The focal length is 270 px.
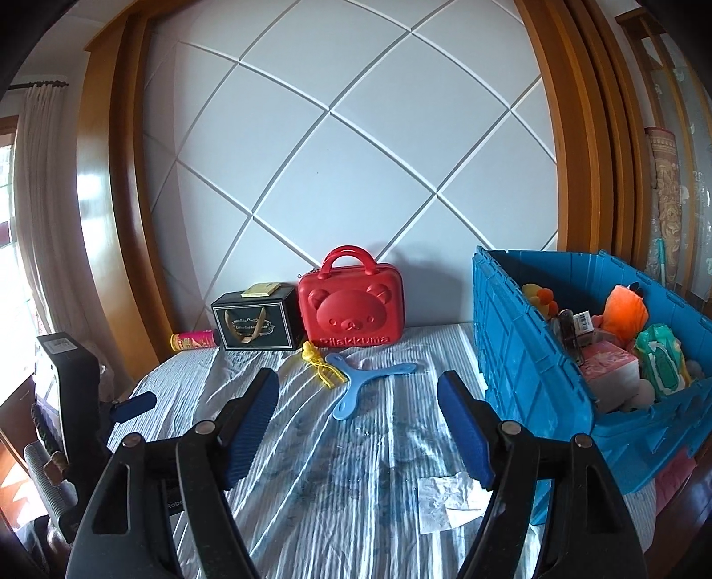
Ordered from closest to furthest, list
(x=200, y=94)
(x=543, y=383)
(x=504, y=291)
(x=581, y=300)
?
(x=543, y=383) → (x=504, y=291) → (x=581, y=300) → (x=200, y=94)

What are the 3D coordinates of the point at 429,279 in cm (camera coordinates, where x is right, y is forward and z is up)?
(23.4, 85.2, 6.9)

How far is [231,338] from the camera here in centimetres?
83.8

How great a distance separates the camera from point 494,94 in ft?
1.950

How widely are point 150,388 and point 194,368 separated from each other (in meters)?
0.178

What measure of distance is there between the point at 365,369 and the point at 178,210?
2.797 feet

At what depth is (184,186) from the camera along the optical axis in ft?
2.549

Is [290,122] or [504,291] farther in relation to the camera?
[290,122]

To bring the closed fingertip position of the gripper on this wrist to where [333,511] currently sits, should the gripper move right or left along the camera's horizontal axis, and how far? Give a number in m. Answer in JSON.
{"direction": "left", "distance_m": 0.037}

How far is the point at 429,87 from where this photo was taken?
0.617 meters

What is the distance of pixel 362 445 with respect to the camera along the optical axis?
476 mm

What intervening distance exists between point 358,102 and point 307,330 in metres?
0.703

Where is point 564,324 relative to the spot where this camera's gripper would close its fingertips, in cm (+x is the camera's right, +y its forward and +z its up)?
(27.1, 15.1, 0.6)

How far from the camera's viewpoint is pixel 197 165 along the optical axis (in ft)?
2.455

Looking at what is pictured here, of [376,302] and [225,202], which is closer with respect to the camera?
[376,302]

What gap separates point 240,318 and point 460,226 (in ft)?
2.427

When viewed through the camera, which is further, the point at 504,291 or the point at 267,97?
the point at 267,97

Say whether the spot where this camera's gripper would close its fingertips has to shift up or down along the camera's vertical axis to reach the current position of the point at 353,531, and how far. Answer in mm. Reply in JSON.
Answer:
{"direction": "down", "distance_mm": 312}

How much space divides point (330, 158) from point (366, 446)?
2.471 feet

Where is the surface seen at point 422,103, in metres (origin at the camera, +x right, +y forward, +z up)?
(0.198, 0.642, 0.587)

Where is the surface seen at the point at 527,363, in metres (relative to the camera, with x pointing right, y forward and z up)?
(0.185, 0.250, -0.067)

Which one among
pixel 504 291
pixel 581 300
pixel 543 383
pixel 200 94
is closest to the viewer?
pixel 543 383

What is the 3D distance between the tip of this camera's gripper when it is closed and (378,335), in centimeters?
64.2

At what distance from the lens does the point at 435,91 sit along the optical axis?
621 millimetres

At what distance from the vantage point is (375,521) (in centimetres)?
32.0

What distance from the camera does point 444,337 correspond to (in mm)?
800

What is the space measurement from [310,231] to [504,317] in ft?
2.088
